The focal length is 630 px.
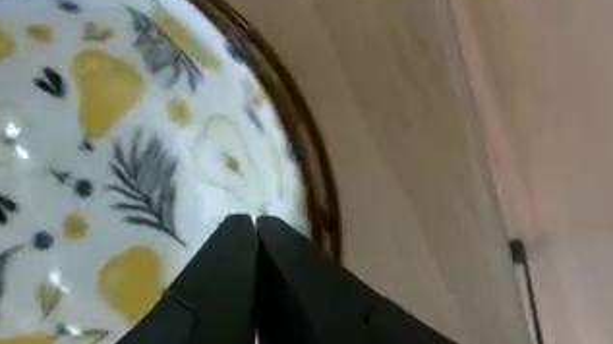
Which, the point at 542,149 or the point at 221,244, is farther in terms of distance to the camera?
the point at 542,149

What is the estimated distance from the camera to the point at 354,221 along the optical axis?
17.7cm

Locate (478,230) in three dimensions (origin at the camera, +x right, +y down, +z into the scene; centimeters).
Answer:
(4.4, 1.5, 17.2)

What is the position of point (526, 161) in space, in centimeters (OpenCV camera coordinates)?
(9.9, -0.5, 30.5)

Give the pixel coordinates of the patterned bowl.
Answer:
(68,155)

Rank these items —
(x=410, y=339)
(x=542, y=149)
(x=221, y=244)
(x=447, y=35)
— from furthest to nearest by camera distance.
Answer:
(x=542, y=149) > (x=447, y=35) > (x=221, y=244) > (x=410, y=339)

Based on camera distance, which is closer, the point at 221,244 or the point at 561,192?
the point at 221,244

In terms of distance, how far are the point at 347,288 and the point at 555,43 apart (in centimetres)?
24.6

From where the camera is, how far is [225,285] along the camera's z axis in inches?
3.02

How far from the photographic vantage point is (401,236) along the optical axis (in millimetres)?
175

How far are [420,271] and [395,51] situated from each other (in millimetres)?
59

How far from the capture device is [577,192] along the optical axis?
11.92 inches

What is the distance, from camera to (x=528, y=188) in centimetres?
30.8

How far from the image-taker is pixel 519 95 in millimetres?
300

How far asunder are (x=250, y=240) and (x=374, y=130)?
0.276 ft

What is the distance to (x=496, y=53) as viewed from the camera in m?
0.298

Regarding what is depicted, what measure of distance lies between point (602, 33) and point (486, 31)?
4.6 centimetres

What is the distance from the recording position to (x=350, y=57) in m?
0.168
